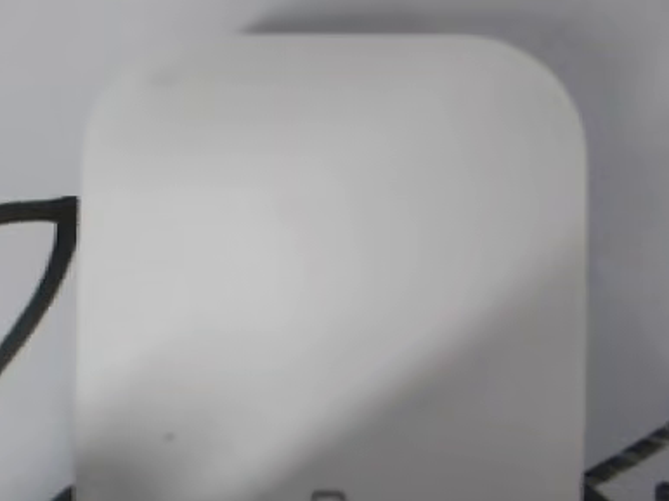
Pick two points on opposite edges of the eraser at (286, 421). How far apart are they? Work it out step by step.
Actual size ≈ 6.0 cm
Endpoints: (77, 421), (583, 421)
Size in the image = 583 - 77 = 506 px
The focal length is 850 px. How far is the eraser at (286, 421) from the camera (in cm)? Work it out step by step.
Distance = focal length * actual size / size in the image = 850 * 6.0 / 506 = 10.1 cm
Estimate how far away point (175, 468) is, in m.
0.10
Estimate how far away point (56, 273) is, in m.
0.14
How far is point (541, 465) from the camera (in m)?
0.10
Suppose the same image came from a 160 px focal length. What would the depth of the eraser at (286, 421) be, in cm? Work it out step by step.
Distance = focal length * actual size / size in the image = 160 * 6.0 / 506 = 1.9 cm
